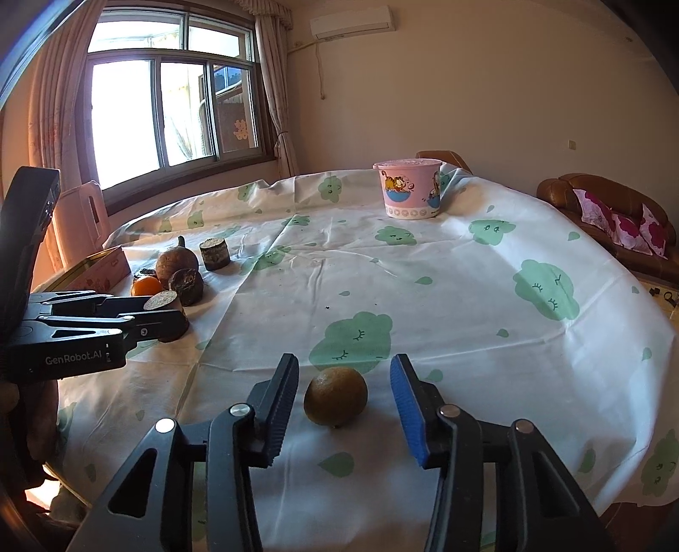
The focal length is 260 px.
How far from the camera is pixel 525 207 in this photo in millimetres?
217

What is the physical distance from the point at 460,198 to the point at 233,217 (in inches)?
15.76

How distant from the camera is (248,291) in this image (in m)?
0.214

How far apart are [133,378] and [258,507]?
129 millimetres

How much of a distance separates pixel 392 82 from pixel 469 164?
105.3 cm

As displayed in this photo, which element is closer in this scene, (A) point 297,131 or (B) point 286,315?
(B) point 286,315

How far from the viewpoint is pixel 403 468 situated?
0.085 meters

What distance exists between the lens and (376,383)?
12.5 cm

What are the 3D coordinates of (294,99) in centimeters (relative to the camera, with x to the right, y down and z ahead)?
(-48.6, -194.2, 207.3)

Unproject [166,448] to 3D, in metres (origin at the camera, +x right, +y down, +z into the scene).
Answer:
(-0.050, 0.044, 0.052)

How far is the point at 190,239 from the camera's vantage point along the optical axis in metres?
0.410

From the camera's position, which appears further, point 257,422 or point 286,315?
point 286,315

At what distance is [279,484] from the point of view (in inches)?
3.23

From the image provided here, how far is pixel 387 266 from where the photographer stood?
9.22 inches

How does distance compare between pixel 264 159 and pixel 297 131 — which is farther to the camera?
pixel 297 131

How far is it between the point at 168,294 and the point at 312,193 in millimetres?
337

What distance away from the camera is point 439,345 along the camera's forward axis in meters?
0.142

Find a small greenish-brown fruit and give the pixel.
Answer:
[335,395]
